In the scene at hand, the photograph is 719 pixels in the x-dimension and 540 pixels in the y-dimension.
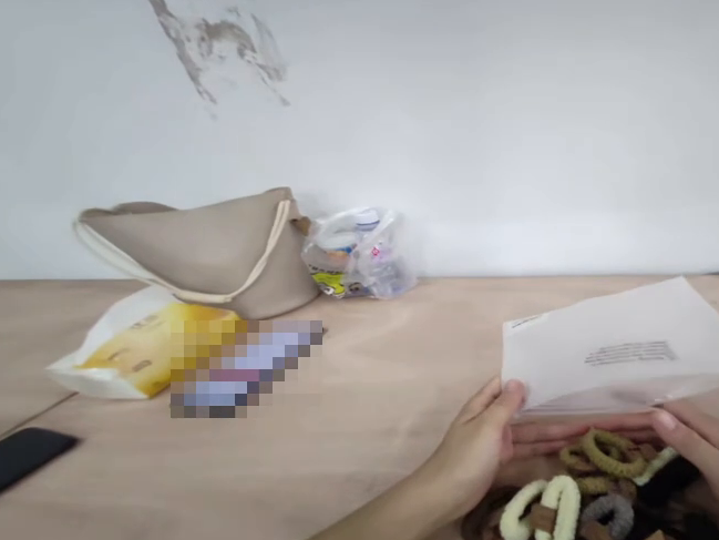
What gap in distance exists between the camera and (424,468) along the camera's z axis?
221 millimetres

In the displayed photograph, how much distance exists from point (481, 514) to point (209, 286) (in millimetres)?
481

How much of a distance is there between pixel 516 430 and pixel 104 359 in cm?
43.4

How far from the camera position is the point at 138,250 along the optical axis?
0.591 meters

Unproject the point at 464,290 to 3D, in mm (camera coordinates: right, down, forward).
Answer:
(159, 43, 537)

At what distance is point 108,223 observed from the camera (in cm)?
59.5

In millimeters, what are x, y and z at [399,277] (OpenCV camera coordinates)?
(62, 16, 566)

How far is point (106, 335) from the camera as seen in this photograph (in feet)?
1.684

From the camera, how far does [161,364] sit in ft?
1.652

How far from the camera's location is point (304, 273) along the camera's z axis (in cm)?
60.8

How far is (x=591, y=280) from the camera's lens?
1.481 ft

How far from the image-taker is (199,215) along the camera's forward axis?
57.7 cm

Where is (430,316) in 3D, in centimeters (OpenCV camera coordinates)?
(9.6, 8.7, 49.0)

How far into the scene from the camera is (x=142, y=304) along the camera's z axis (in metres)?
0.555
